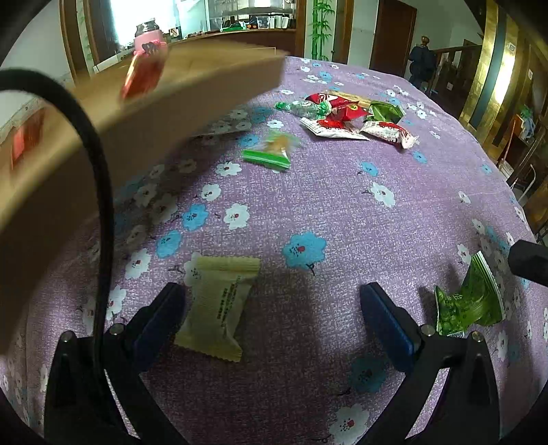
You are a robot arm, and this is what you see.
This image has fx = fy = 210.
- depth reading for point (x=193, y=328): 0.098 m
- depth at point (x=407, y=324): 0.067 m
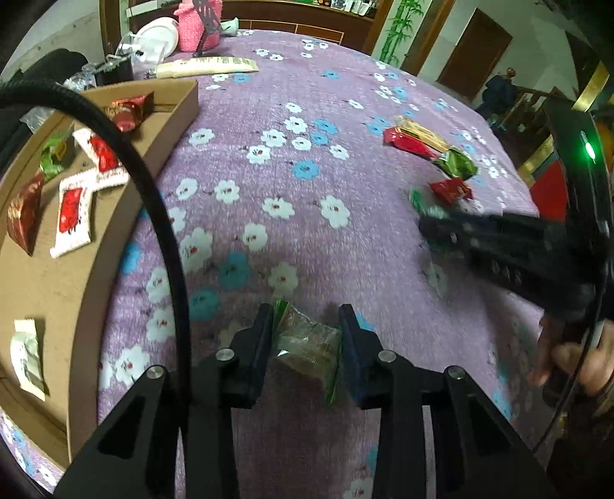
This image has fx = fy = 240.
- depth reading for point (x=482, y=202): 0.232 m
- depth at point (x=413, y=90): 0.334 m
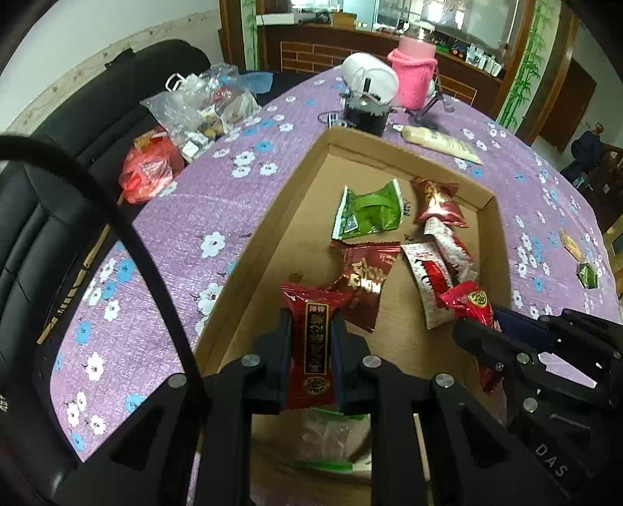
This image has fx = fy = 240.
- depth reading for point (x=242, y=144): 0.269 m
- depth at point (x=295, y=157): 0.260 m
